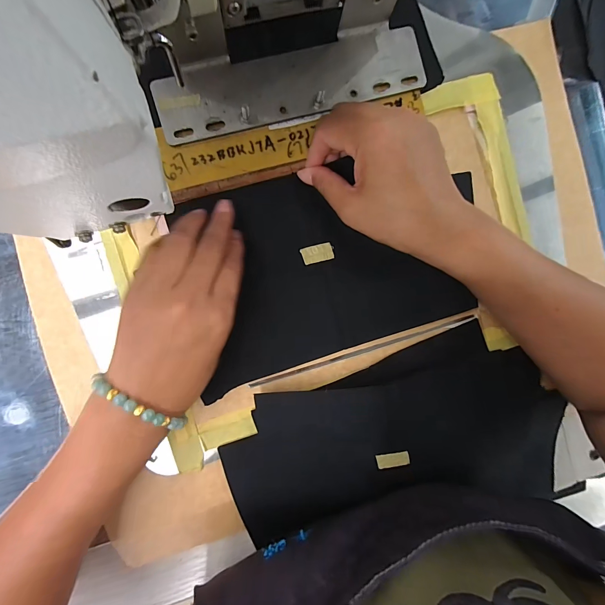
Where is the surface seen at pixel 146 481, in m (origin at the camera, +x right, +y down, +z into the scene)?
(-0.128, 0.147, 0.259)

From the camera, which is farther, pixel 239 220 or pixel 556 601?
pixel 239 220

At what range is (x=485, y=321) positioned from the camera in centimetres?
28.6

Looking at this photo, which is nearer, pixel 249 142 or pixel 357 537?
pixel 357 537

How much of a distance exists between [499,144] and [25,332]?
1.415 feet

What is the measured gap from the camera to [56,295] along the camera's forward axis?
0.818 feet

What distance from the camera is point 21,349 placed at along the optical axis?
249mm

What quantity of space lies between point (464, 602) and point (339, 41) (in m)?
0.388

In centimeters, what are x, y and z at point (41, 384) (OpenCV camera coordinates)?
(-20.7, 6.5, 25.0)

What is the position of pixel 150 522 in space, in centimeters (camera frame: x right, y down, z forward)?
(-12.7, 18.3, 26.3)

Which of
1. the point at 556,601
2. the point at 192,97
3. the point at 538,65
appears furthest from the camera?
the point at 538,65

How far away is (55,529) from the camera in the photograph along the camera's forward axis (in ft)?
0.628

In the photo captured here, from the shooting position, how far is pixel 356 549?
0.660 feet

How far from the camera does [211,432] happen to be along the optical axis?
0.265 metres

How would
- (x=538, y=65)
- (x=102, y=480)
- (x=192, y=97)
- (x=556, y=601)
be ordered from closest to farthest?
(x=556, y=601)
(x=102, y=480)
(x=192, y=97)
(x=538, y=65)

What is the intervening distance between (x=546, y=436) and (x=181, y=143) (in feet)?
1.390

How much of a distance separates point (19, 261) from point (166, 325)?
158 mm

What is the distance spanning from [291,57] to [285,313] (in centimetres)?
20.6

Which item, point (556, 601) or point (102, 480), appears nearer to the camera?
point (556, 601)

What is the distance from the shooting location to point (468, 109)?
0.282m

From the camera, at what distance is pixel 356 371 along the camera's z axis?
0.272 m

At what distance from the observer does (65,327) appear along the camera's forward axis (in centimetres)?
25.1

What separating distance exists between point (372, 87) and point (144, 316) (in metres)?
0.250
